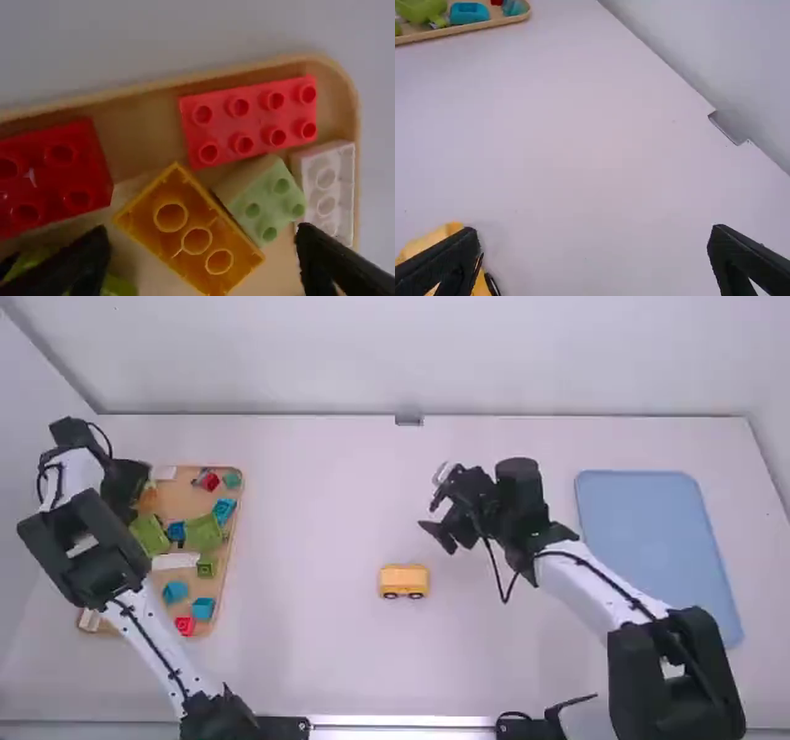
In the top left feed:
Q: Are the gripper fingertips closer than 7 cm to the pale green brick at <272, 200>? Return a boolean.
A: true
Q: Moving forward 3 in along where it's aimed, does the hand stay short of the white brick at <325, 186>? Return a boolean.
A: false
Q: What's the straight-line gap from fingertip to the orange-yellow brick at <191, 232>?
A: about 0.008 m
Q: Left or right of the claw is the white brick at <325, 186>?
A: right
